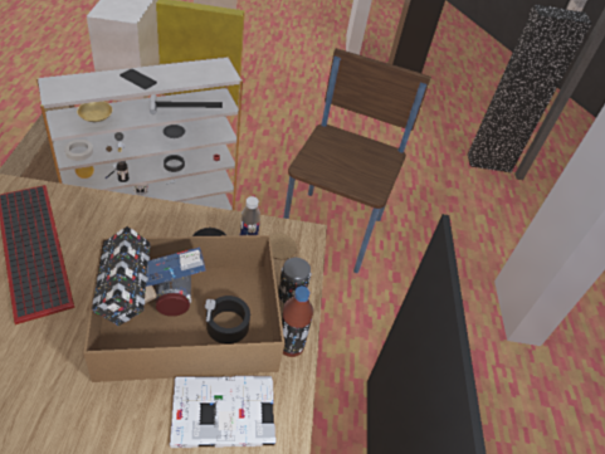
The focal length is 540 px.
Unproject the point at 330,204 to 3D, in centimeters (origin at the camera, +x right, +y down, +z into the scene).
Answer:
(14.3, -12.0, 285.9)

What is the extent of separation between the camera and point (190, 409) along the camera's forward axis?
44.21 inches

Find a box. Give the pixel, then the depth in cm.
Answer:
(122,277), 110.8 cm

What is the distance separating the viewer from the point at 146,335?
1234 millimetres

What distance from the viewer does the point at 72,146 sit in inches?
86.18

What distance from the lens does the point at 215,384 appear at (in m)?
1.17

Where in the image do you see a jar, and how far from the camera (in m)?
[293,277], 1.267 m

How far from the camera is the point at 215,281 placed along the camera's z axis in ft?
4.47

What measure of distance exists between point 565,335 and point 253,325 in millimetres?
1770

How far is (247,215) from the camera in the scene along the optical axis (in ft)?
4.48

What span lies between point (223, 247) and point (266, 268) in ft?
0.41

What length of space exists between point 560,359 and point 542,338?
11.6 centimetres

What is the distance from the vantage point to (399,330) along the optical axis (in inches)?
70.30

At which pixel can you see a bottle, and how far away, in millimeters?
(250,218), 1368 millimeters

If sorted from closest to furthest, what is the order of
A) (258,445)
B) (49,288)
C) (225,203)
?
(258,445) → (49,288) → (225,203)

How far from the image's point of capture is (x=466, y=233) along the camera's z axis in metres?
2.85

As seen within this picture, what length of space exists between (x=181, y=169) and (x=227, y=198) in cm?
40.1

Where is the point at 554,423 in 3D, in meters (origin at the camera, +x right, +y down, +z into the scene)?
(0.971, 0.758, 2.195)

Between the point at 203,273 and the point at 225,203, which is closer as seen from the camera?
the point at 203,273

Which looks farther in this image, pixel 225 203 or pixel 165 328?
pixel 225 203
